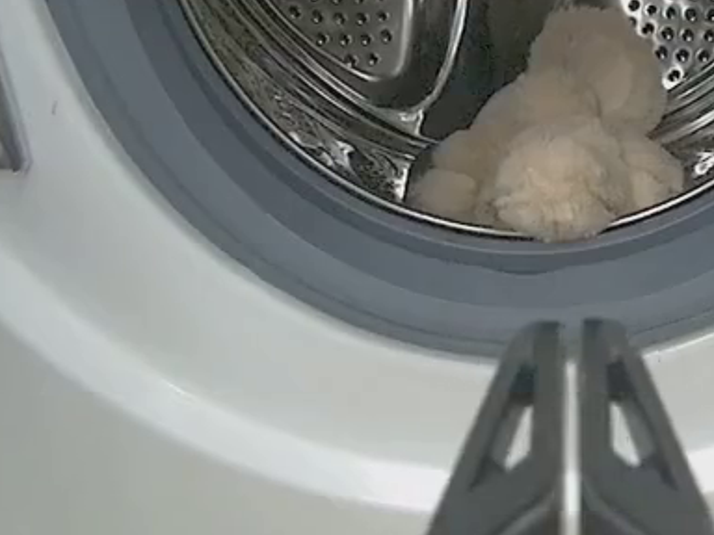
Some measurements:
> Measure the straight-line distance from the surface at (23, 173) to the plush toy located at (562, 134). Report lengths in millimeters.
243 mm
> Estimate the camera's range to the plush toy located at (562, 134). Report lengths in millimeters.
466 mm
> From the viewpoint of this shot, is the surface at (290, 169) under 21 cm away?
nope
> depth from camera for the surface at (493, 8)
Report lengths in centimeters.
70.0 cm
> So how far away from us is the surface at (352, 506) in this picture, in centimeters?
43.3 cm
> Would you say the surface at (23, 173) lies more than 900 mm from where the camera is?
nope
